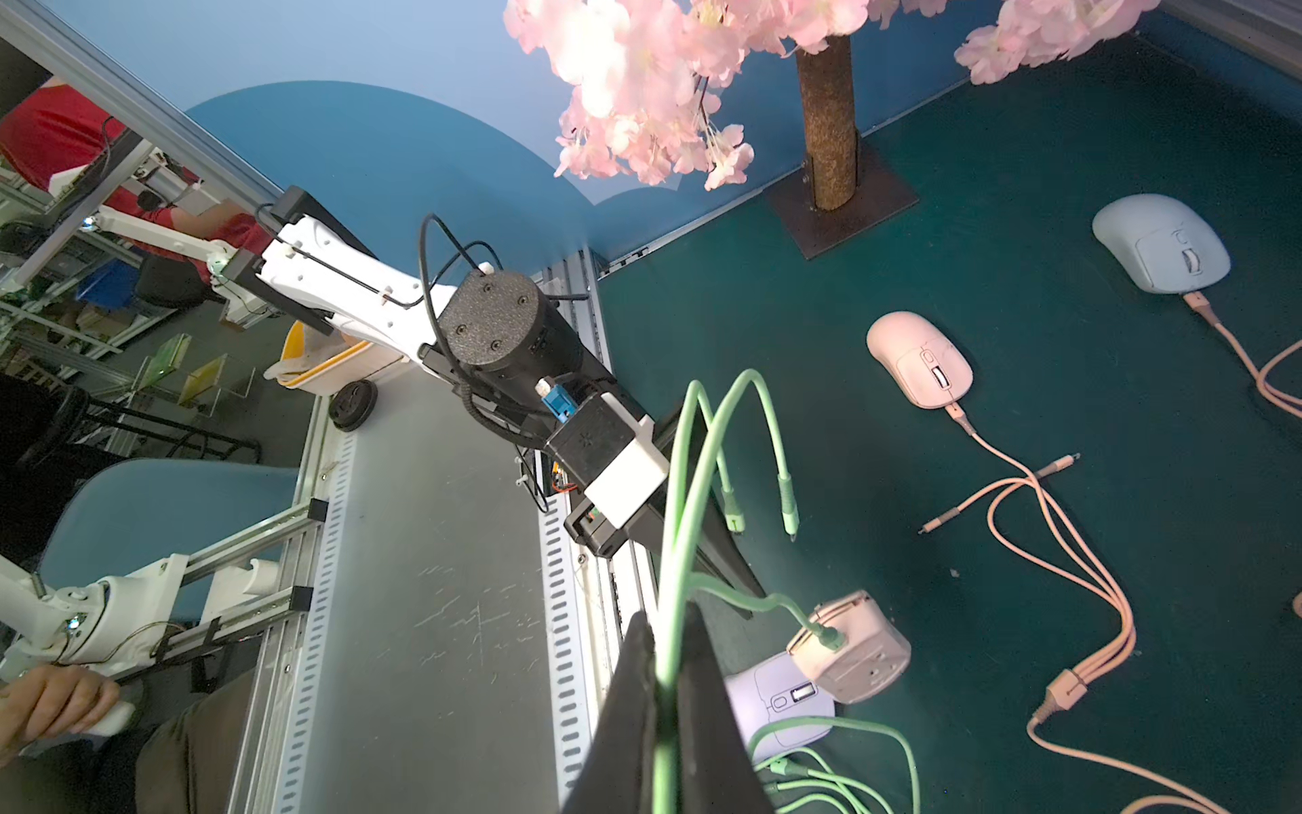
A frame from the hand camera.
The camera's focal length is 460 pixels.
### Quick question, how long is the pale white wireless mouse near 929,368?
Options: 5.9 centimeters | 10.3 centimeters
10.3 centimeters

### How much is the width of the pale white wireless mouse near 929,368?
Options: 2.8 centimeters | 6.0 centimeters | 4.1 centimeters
6.0 centimeters

